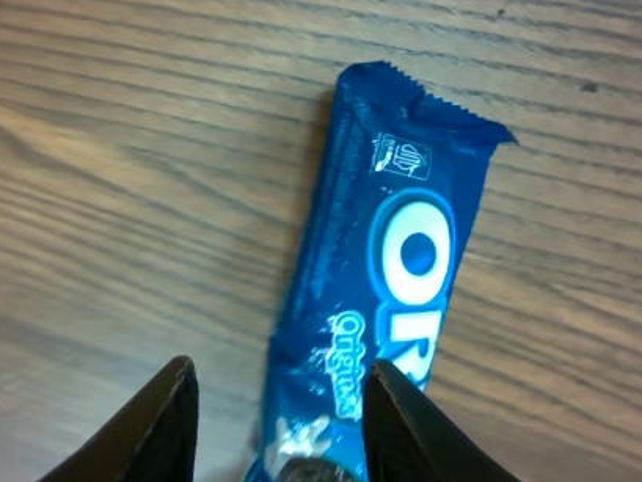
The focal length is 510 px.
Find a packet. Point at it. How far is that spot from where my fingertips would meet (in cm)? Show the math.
Where the fingertips would meet: at (276, 387), depth ≈ 9.5 cm
Packet: at (410, 148), depth ≈ 13.9 cm
Forward = object depth − fingertip depth = 13.9 − 9.5 = 4.4 cm
Right of the fingertips ≈ 3.6 cm
Down from the fingertips ≈ -4.9 cm
Distance = √(forward² + right² + down²) = √(4.4² + 3.6² + (-4.9)²) = 7.5 cm
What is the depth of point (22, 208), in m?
0.18
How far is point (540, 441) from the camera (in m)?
0.18
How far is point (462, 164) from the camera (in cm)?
14.3
